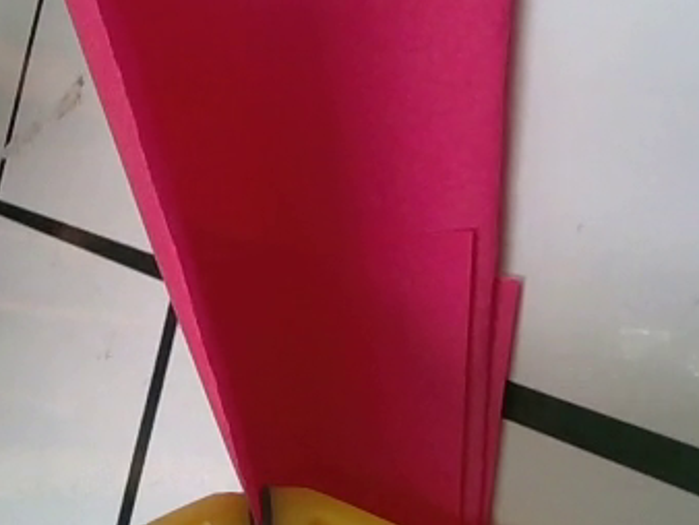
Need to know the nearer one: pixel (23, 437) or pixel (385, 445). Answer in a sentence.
Pixel (385, 445) is the nearer one.
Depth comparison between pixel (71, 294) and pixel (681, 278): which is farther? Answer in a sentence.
Pixel (71, 294) is the more distant one.
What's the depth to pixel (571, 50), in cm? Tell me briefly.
Roughly 9.2cm.
